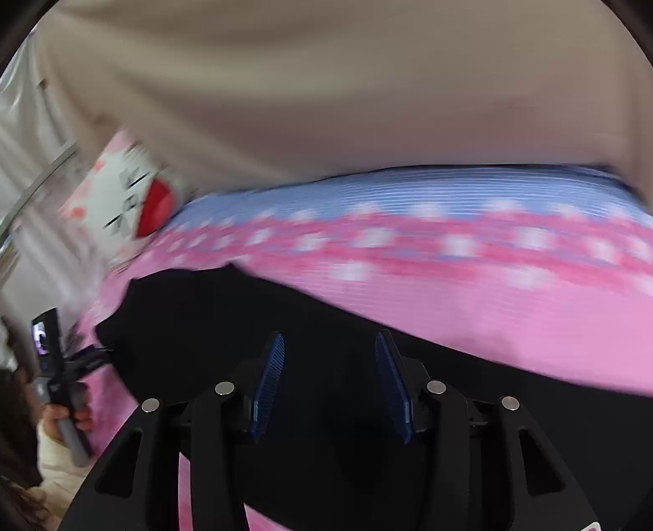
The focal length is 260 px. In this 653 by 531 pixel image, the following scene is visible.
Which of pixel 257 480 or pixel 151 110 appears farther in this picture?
pixel 151 110

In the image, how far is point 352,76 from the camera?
221mm

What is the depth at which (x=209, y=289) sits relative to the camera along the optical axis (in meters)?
0.325

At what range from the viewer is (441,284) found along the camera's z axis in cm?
22.9

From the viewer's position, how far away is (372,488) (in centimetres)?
12.3

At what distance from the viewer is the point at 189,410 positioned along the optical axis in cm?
6.5

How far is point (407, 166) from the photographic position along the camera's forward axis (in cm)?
36.5

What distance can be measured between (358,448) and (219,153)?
0.526 metres

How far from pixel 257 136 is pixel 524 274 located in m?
0.405

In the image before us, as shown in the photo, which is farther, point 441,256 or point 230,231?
point 230,231

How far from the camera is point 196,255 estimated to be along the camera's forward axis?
0.456 m

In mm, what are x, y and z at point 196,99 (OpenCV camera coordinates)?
(-203, -259, 303)

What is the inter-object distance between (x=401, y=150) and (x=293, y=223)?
0.195m

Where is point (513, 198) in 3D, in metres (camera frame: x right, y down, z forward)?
(0.238, -0.088, 0.258)

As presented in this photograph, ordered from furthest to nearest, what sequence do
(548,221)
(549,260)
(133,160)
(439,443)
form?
(133,160)
(548,221)
(549,260)
(439,443)

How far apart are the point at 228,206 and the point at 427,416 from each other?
23.17 inches

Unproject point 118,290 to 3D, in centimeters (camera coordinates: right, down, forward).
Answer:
(-55.5, 6.1, 52.1)

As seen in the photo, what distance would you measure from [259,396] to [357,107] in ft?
0.965

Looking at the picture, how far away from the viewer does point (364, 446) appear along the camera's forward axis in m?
0.147

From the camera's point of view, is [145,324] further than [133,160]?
No

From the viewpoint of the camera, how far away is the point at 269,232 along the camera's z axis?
40.6 cm

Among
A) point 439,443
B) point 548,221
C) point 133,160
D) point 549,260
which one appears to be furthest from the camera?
point 133,160

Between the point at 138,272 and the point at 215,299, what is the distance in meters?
0.408
